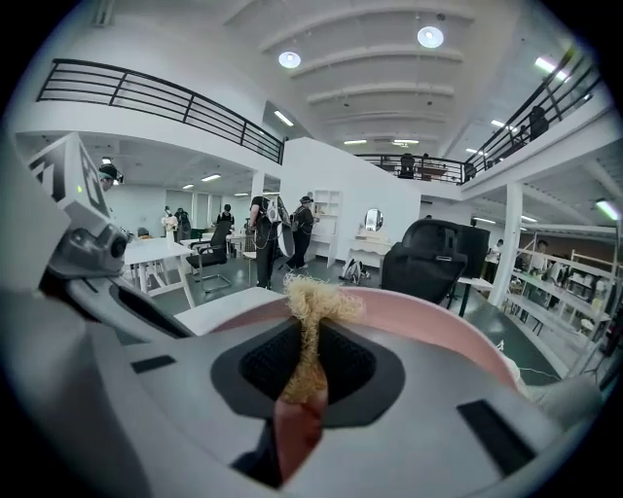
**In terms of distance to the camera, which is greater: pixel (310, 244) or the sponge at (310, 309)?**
My answer is pixel (310, 244).

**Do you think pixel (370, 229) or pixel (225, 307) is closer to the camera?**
The closer one is pixel (225, 307).

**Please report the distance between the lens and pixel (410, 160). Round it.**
Approximately 3.7 m.

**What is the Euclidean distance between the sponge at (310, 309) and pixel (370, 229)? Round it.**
About 3.5 m apart.

